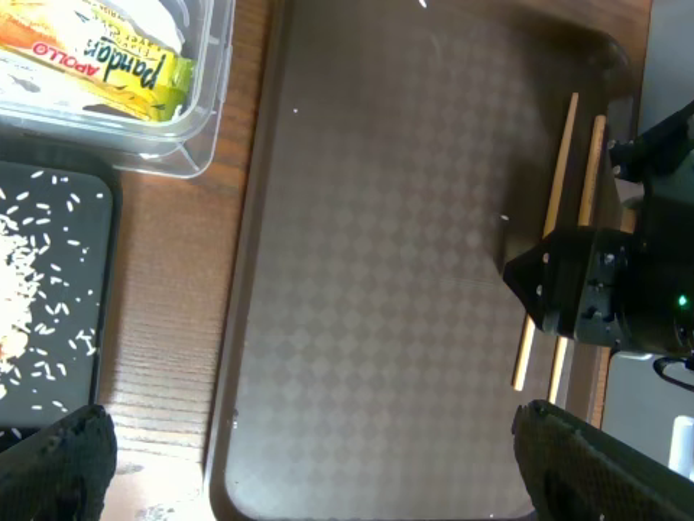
- Would the point at x=584, y=391 be more than 30cm from the camera in this shot?
1: No
2: Yes
- 2: Yes
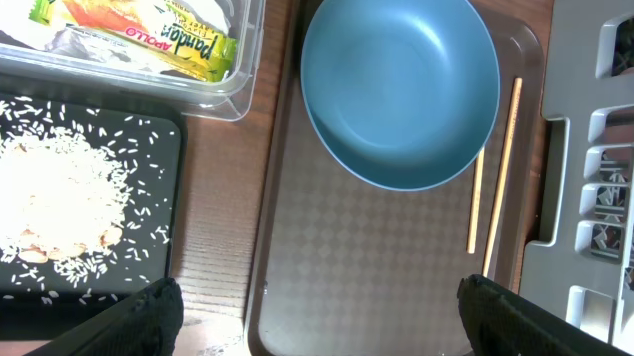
- Would the point at x=444, y=16 be more than 16cm from the camera in this shot?
1: Yes
2: No
- 1: Yes
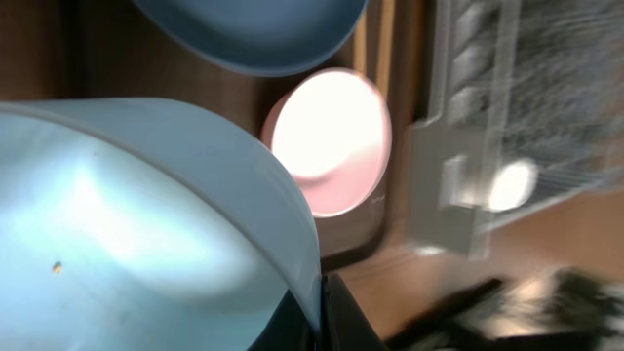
- Would the point at x=426, y=60 be more than 50cm from the camera in this shot?
1: No
2: Yes
- 1: No
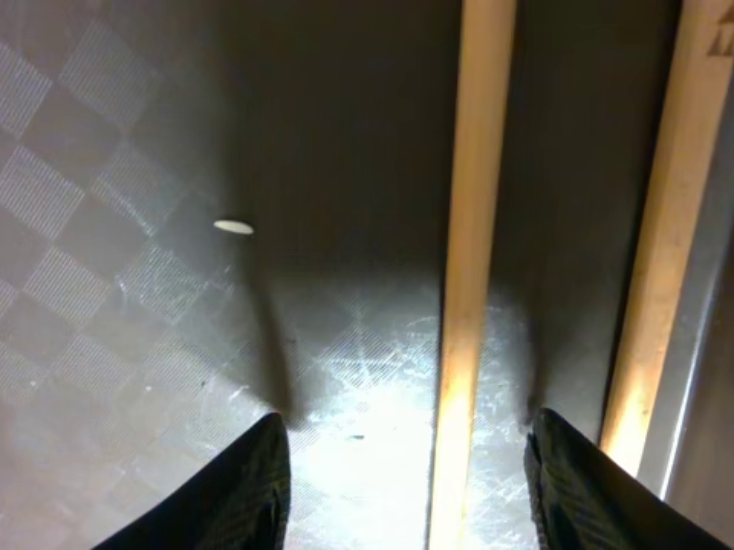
- Would the point at x=280, y=301 be more than 6cm from the camera in this shot?
1: Yes
2: No
- 1: Yes
